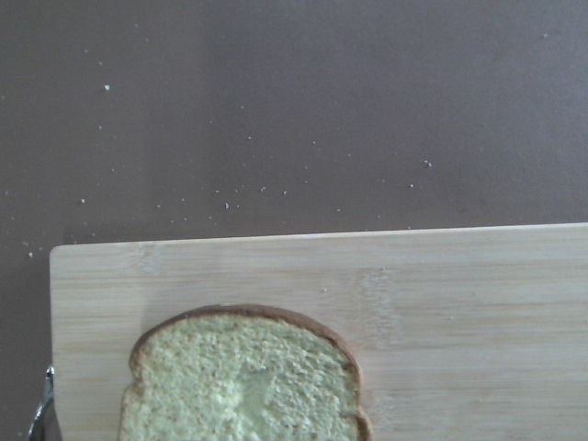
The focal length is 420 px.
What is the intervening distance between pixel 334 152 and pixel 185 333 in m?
0.12

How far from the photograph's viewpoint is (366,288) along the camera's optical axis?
0.20m

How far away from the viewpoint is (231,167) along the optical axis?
0.23 metres

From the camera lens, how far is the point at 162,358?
19.2 centimetres

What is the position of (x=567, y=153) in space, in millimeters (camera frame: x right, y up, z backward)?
(137, 33, -214)

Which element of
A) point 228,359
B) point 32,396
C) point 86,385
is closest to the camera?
point 228,359

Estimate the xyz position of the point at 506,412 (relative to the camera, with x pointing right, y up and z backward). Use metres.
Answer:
(0.098, -0.090, -0.197)

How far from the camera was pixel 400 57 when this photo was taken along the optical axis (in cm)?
22.0

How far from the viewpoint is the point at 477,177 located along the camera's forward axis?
0.710ft

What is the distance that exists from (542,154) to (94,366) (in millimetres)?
248

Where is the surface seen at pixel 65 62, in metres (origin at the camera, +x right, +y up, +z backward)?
(-0.126, 0.086, -0.232)

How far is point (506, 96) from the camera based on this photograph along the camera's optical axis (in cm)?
21.6

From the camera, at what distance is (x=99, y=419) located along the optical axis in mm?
208

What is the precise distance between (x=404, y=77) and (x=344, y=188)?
0.07 meters

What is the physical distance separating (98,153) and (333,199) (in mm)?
129

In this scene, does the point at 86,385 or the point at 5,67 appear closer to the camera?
the point at 86,385

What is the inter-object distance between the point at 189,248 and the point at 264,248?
1.47 inches

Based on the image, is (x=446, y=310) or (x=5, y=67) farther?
(x=5, y=67)

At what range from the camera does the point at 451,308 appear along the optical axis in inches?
7.89

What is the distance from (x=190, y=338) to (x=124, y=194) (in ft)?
0.29

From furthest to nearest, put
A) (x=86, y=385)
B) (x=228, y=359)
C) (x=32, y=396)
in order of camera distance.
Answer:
(x=32, y=396), (x=86, y=385), (x=228, y=359)

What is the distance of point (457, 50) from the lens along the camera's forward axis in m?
0.22

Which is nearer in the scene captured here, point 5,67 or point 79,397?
point 79,397
